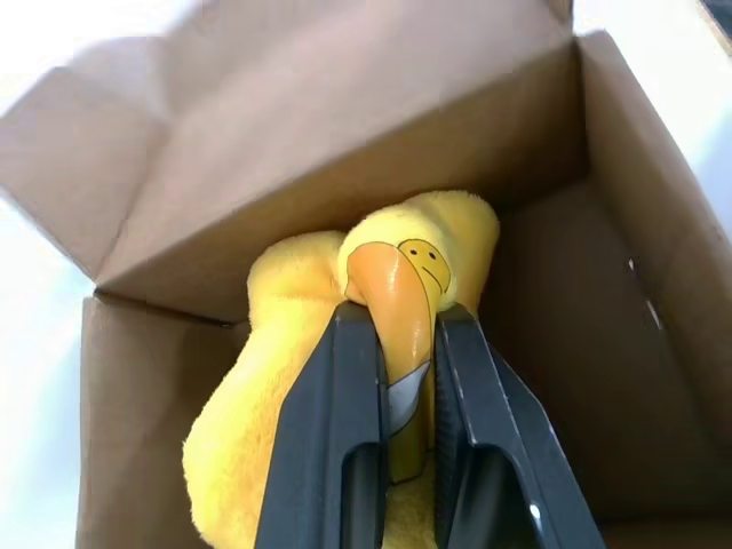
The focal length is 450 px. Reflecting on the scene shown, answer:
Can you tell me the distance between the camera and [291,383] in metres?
0.09

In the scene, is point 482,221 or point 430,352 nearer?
point 430,352

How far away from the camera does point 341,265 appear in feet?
0.30

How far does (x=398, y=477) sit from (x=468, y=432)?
0.063 ft

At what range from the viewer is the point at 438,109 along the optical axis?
90 mm

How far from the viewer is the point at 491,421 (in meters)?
0.06

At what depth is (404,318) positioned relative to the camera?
0.08 meters

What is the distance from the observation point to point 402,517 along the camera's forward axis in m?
0.07

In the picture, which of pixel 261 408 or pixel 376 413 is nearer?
pixel 376 413

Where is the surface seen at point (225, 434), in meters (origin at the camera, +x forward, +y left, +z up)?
(0.087, 0.027, -0.031)

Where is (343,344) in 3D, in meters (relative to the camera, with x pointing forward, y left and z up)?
(0.071, 0.003, -0.011)

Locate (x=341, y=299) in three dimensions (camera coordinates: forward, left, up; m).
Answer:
(0.099, 0.005, -0.005)

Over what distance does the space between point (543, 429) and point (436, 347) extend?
0.02 m

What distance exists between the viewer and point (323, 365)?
2.73 inches

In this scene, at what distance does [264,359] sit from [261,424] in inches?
0.56

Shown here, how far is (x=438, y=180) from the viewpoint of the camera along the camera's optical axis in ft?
0.35

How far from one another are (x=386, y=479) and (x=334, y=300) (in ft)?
0.15

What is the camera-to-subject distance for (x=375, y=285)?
3.16 inches

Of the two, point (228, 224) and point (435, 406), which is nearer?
point (435, 406)

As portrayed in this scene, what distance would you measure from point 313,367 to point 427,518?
0.03 m

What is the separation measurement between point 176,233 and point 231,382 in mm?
47
